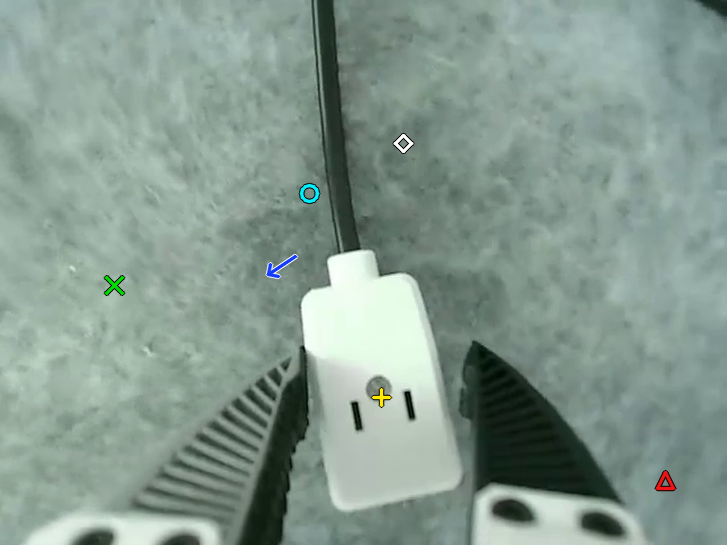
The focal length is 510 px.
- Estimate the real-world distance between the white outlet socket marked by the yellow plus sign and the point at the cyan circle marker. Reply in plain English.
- The 3D distance between the white outlet socket marked by the yellow plus sign and the point at the cyan circle marker comes to 5.5 centimeters.
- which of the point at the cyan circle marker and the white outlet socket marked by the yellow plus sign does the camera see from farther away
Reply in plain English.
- Of the point at the cyan circle marker and the white outlet socket marked by the yellow plus sign, the more distant from the viewpoint is the point at the cyan circle marker.
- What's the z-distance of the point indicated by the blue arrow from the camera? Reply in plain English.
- The z-distance from the camera to the point indicated by the blue arrow is 13.2 centimeters.
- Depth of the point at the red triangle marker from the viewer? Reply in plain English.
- Along the camera's viewing axis, the point at the red triangle marker is 14.2 centimeters out.
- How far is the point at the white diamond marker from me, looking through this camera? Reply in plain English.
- From where the picture was taken, the point at the white diamond marker is about 13.3 centimeters away.
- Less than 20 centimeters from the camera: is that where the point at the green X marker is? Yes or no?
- yes
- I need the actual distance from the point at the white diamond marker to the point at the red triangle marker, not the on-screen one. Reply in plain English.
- Going straight from the point at the white diamond marker to the point at the red triangle marker covers 11.7 centimeters.
